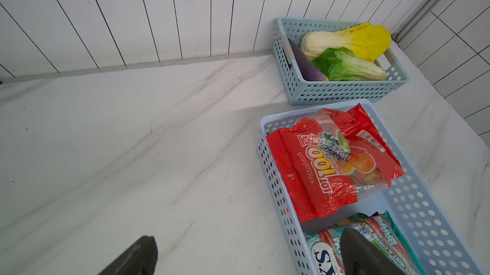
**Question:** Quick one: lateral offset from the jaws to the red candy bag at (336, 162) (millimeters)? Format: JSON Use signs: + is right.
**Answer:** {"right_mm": 134}

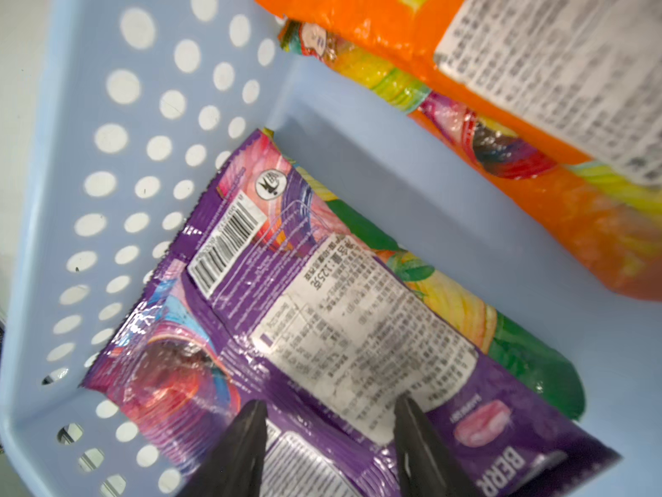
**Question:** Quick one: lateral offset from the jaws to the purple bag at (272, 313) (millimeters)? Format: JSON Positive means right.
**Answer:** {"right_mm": -22}

